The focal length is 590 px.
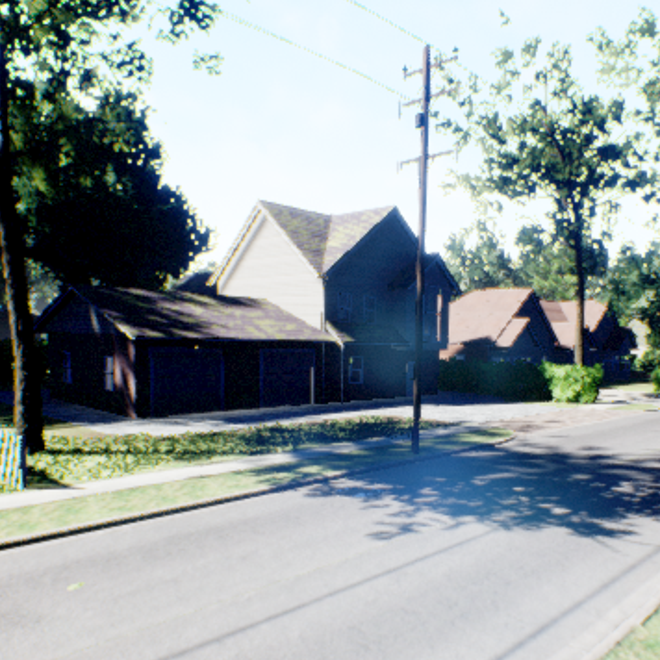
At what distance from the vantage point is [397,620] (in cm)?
737

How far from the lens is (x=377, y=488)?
14.3 meters

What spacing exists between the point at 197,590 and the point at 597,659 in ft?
18.2

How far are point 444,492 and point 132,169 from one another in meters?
64.8

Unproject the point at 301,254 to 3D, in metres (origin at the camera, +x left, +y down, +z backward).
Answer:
(1.30, -3.83, -33.27)

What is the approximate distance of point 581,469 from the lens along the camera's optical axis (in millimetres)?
16158

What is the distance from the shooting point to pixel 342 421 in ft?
83.5

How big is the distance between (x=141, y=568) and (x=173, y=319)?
19.5 m

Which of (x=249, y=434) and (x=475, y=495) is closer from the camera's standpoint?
(x=475, y=495)

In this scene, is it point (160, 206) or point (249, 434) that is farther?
point (160, 206)

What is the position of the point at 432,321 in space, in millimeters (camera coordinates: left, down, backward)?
(-6635, -393, -37134)

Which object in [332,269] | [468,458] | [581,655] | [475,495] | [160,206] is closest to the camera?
[581,655]

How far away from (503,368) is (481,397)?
257cm

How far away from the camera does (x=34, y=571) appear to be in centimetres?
943

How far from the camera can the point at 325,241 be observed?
36018mm

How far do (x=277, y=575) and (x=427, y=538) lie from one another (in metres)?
3.04

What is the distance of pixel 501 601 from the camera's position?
780 centimetres

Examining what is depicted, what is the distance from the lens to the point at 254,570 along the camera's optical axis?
9217mm

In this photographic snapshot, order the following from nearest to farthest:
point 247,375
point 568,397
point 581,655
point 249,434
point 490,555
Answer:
1. point 581,655
2. point 490,555
3. point 249,434
4. point 247,375
5. point 568,397

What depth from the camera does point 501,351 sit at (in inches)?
1684

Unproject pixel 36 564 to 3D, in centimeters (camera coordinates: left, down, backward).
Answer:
(459, 377, -974)

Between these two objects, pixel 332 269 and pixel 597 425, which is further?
pixel 332 269

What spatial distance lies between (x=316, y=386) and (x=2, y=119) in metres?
18.0
